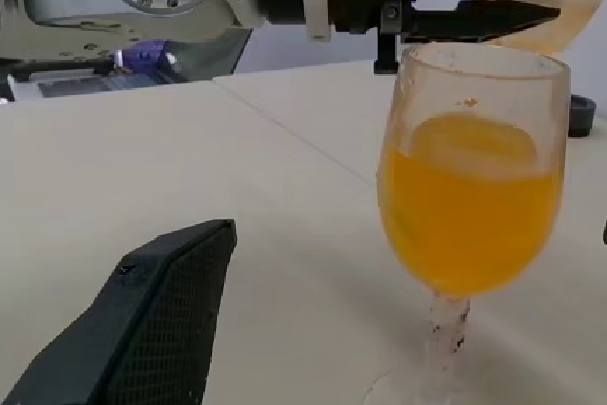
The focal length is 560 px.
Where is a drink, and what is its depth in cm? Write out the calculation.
Location: (471, 198)
Edge pixels: (380, 184), (550, 229)
Size in the image = √((550 - 380)² + (229 - 184)²) = 176 px
Real size ≈ 6.2 cm
Depth = focal length × real size / size in the image = 560 × 6.2 / 176 = 19.7 cm
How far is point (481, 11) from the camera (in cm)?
22.5
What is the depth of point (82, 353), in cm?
6.1
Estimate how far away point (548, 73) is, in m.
0.179
